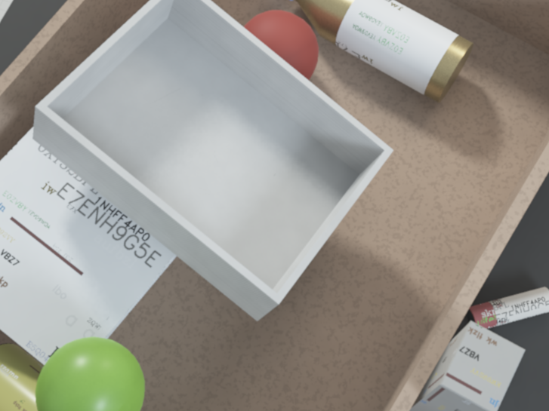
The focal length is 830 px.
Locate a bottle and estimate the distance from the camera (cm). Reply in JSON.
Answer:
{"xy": [380, 32], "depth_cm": 74.4}

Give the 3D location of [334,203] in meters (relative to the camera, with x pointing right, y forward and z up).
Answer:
(0.049, 0.678, 0.002)

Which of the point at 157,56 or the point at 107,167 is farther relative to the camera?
the point at 157,56

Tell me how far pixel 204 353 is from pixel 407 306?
0.177 m

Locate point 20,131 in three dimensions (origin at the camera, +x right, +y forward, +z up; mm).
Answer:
(-216, 709, 63)

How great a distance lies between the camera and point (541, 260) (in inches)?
28.79

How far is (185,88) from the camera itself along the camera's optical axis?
673mm

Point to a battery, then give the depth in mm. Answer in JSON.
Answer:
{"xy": [511, 308], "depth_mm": 695}

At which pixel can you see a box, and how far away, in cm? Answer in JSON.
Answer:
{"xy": [467, 380], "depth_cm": 51.3}

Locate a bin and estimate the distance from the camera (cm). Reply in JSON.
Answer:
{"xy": [211, 145], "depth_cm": 66.3}

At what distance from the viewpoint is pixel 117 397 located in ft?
1.796

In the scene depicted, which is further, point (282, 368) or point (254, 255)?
point (282, 368)

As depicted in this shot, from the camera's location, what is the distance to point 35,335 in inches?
24.39

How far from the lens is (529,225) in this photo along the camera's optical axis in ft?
2.438

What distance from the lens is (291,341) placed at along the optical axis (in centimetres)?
70.3

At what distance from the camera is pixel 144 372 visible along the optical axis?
694mm

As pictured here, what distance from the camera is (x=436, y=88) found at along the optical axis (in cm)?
74.3

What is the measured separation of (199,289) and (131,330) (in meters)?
0.066

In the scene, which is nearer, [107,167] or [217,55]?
[107,167]

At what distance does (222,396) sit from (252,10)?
1.229 feet

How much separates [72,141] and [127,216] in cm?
9.1
